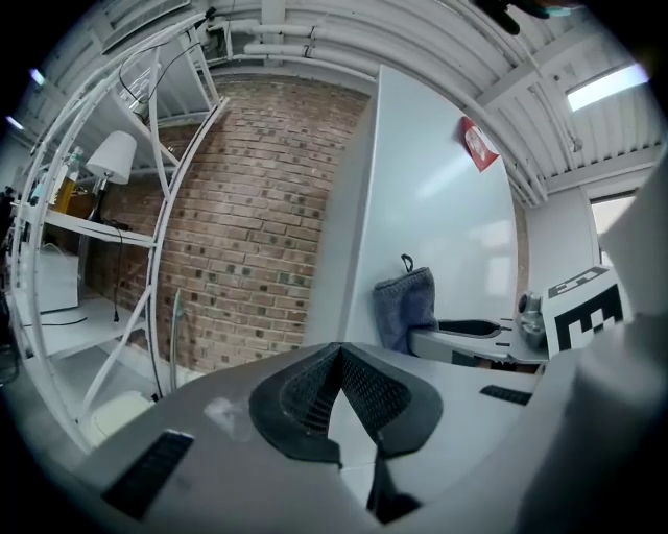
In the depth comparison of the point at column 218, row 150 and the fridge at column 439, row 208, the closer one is the fridge at column 439, row 208.
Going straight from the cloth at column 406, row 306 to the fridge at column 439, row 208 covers 17 centimetres.
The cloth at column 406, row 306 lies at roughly 15 centimetres from the camera.
